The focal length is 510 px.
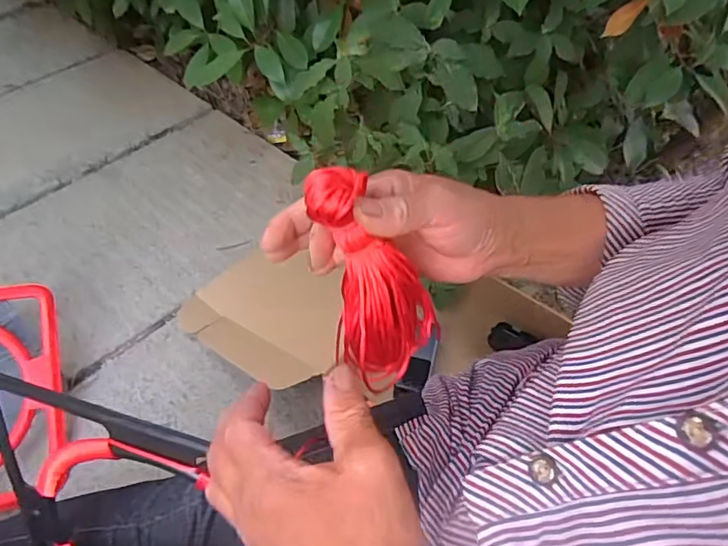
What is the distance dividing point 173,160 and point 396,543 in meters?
1.153

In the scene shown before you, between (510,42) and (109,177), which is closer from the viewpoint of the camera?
(510,42)

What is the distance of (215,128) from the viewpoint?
125.3 centimetres

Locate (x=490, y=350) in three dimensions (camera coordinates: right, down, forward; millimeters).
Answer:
(217, 134, 874)

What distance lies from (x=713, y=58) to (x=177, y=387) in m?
0.908

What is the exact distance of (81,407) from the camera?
373 millimetres

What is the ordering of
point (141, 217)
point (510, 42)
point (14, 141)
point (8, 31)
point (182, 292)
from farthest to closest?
point (8, 31), point (14, 141), point (141, 217), point (182, 292), point (510, 42)

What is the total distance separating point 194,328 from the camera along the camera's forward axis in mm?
902

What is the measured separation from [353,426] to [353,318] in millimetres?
84

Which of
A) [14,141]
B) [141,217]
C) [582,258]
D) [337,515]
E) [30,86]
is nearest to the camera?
[337,515]

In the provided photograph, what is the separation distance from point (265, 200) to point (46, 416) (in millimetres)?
581

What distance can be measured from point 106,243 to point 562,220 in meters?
0.951

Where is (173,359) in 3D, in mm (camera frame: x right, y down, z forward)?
(-323, 147, 863)

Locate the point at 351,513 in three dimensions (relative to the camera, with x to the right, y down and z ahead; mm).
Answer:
(-6, 108, 228)

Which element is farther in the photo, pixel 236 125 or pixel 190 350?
pixel 236 125

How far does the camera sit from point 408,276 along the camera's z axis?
1.000ft

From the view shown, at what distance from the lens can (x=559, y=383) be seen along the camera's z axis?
34.9 centimetres

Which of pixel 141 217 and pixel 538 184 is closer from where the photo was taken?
pixel 538 184

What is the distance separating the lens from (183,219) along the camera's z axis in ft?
3.506

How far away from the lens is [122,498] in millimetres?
542

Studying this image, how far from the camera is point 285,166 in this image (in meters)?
1.188

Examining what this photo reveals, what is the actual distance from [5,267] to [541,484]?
3.707 feet

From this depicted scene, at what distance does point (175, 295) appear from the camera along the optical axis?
952 mm
